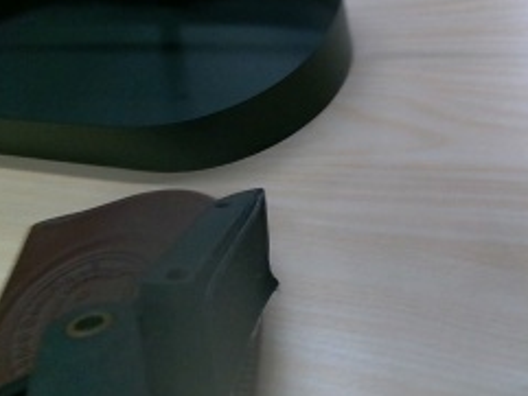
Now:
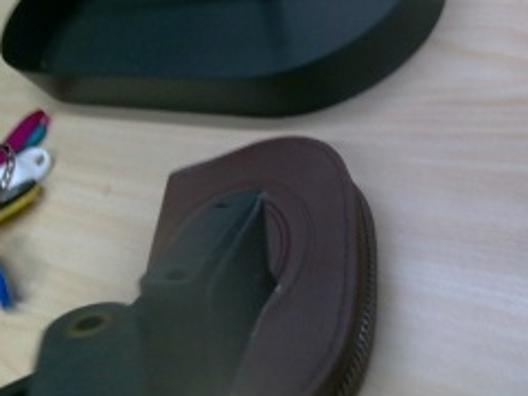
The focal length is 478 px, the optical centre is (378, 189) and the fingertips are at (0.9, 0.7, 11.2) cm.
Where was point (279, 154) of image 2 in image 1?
[166, 207]
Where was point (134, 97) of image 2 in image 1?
[4, 141]
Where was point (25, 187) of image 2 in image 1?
out of view
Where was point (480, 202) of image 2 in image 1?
[373, 265]
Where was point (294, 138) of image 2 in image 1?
[184, 192]
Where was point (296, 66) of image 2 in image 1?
[195, 118]
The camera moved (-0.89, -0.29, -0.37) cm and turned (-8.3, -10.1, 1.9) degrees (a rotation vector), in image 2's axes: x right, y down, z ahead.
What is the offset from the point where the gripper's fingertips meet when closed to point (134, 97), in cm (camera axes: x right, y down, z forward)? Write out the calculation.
In image 1: (4, 141)
Lens distortion: small, but the shift is too small to rely on once the turn is undone
Depth ≈ 25.7 cm
Right of the camera = (x - centre x) · depth / focal length = (134 - 378) · 25.7 / 478 = -13.1 cm
Down from the camera = (y - centre y) · depth / focal length = (97 - 189) · 25.7 / 478 = -4.9 cm
Offset = (right, down, depth) - fingertips = (-13.1, -4.9, 25.7) - (0.9, 0.7, 11.2) = (-14.0, -5.6, 14.5) cm
Would closing now pinch that exact spot? no
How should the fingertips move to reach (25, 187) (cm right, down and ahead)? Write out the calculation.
In image 1: out of view, so can't triangulate
Depth ≈ 25.3 cm
Right of the camera ≈ -18.9 cm
Down from the camera ≈ -0.1 cm
Offset = (right, down, depth) - fingertips = (-18.9, -0.1, 25.3) - (0.9, 0.7, 11.2) = (-19.8, -0.8, 14.1) cm
Would closing now pinch that exact spot? no
